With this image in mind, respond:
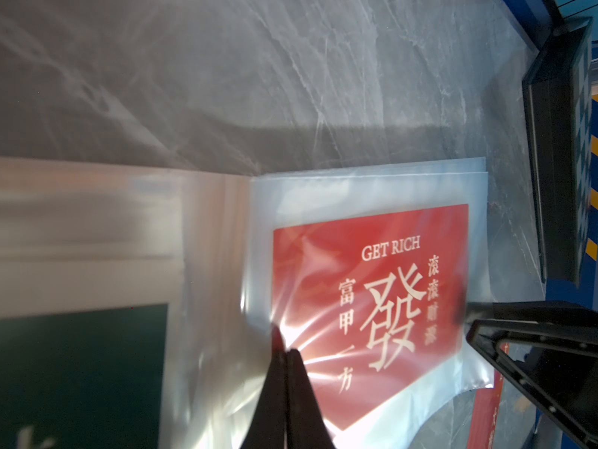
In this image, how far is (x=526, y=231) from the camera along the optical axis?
0.354 meters

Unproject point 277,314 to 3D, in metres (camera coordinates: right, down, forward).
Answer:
(-0.009, 0.032, 0.095)

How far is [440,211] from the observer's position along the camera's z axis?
0.155 m

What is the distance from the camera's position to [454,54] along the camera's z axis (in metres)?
0.194

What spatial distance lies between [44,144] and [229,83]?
2.23 inches

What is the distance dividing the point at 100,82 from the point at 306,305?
95 millimetres

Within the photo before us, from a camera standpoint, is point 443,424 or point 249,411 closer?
point 249,411

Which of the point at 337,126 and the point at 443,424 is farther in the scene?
the point at 443,424

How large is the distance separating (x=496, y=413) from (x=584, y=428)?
0.770 ft

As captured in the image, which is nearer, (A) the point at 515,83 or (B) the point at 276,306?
(B) the point at 276,306

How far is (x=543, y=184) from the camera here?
1.150ft

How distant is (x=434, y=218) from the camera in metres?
0.151

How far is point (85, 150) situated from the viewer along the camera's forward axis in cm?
6.6

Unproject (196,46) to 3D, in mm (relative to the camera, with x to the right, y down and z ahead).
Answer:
(-35, -56, 81)

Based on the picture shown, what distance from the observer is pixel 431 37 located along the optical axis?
0.172 metres

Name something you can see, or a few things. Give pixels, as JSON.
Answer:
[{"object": "clear sleeve", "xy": [258, 271]}]

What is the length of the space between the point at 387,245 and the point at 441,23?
0.529 ft

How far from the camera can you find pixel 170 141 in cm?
7.8
